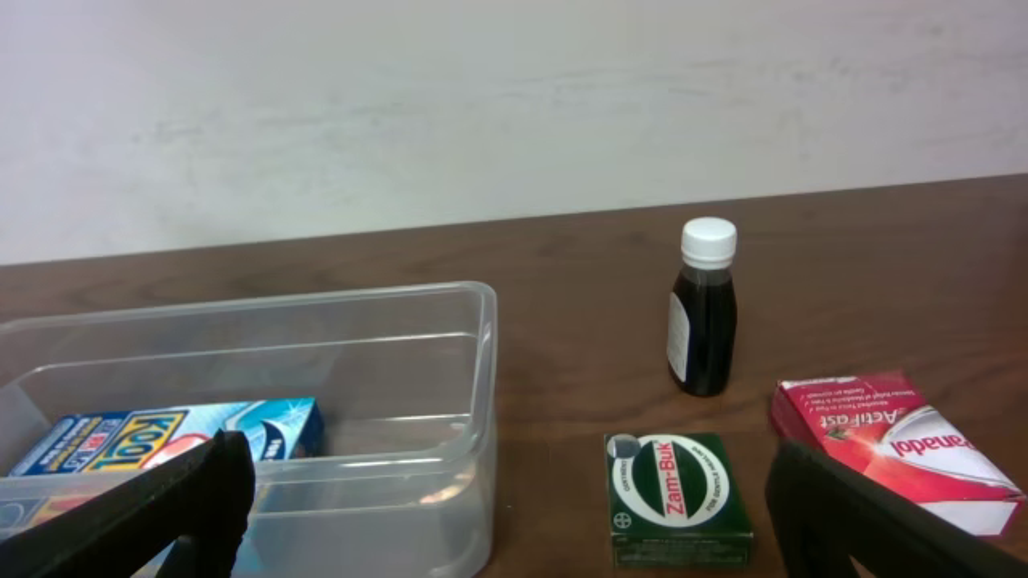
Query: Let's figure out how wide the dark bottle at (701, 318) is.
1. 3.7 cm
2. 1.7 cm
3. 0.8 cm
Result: 1
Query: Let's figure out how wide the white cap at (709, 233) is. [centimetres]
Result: 2.8 cm
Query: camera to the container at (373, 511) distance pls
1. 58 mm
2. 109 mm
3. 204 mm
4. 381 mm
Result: 3
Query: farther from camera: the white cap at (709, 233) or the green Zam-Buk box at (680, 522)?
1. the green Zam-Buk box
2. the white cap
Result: 2
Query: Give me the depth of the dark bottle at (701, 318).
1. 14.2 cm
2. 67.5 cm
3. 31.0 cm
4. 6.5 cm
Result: 3
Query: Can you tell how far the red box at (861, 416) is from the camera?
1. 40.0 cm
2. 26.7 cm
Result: 2
